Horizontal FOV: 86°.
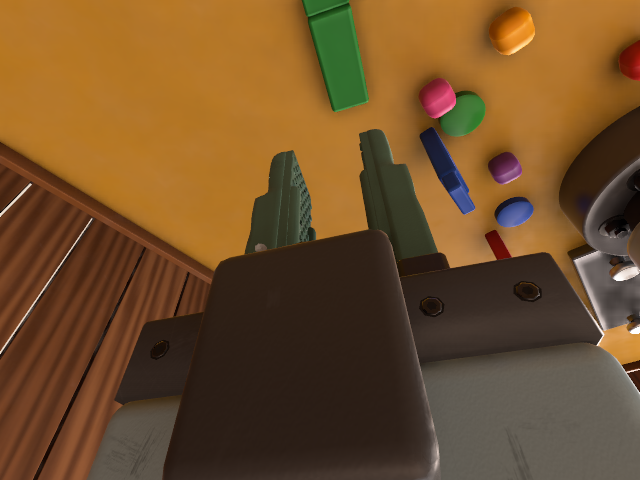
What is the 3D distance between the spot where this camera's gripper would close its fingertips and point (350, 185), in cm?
18.6

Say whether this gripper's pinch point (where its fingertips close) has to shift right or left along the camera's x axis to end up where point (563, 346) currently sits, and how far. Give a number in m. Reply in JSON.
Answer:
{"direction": "right", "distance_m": 0.035}

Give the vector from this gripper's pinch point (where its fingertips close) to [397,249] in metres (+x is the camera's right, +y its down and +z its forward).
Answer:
(0.015, 0.035, -0.063)

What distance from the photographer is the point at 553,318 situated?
0.060 meters

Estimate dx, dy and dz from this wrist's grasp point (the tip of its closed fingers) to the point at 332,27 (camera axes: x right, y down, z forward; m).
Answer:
(0.003, -0.110, 0.074)

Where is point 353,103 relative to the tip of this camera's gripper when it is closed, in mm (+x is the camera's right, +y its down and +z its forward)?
(20, -74, 111)

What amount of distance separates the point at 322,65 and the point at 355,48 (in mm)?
26

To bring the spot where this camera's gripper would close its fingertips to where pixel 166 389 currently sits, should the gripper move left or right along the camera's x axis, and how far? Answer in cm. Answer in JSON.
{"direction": "left", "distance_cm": 3.8}

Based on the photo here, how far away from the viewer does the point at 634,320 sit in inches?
18.91

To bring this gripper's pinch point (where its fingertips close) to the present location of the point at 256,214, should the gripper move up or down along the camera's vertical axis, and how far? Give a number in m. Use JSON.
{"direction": "down", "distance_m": 0.024}

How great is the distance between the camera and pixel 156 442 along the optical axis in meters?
0.062

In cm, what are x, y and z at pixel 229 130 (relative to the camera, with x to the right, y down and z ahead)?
(-7.8, -9.5, 29.5)

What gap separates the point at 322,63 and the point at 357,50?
0.085ft

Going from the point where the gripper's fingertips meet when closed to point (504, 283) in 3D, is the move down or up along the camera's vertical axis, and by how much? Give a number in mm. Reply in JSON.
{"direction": "down", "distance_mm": 41}

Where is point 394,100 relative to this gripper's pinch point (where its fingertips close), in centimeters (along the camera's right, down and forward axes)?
(5.5, -8.2, 12.4)

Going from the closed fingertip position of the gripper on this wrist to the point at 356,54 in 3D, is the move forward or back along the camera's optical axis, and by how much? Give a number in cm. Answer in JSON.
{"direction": "forward", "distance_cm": 8.6}

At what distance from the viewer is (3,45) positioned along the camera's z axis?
24.5cm

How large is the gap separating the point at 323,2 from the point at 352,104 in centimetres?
7.0

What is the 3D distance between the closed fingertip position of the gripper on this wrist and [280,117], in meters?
0.155

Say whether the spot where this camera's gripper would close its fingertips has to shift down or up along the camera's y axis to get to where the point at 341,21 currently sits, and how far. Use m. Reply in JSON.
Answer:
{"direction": "up", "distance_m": 0.113}
